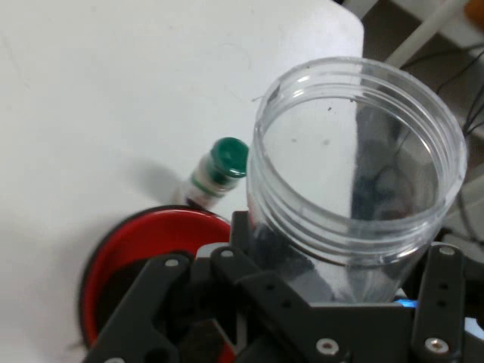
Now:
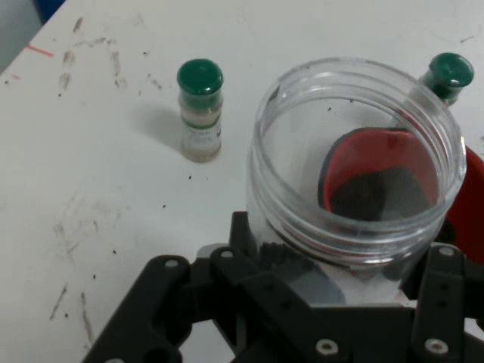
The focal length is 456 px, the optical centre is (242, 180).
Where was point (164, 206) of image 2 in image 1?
out of view
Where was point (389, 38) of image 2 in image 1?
[182, 91]
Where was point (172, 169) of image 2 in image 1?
out of view
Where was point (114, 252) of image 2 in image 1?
out of view
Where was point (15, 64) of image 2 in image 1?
out of view
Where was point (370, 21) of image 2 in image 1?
[163, 69]
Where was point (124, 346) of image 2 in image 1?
on the gripper
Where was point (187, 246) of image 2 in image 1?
out of view
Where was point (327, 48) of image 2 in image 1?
[111, 96]
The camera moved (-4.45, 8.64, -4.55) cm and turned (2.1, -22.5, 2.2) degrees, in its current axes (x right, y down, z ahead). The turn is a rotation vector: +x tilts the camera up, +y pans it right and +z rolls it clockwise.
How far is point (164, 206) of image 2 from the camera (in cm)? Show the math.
In image 1: out of view, so can't triangulate
Depth ≈ 41.7 cm
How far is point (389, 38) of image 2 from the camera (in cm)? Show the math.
In image 1: (182, 91)
Lens distortion: small
Without the rotation = (182, 91) rotated by (-2.1, 22.5, -2.2) degrees = (361, 105)
Disparity in y = 105 − 38 = 67 px
Pixels from centre = 105 − 180 = -75 px
Depth = (focal length × move down − pixels from centre × move ahead) ÷ disparity = (456 × 8.64 − (-75) × (-4.55)) ÷ 67 = (3939.84 − 341.25) ÷ 67 = 3598.59 ÷ 67 = 53.7 cm
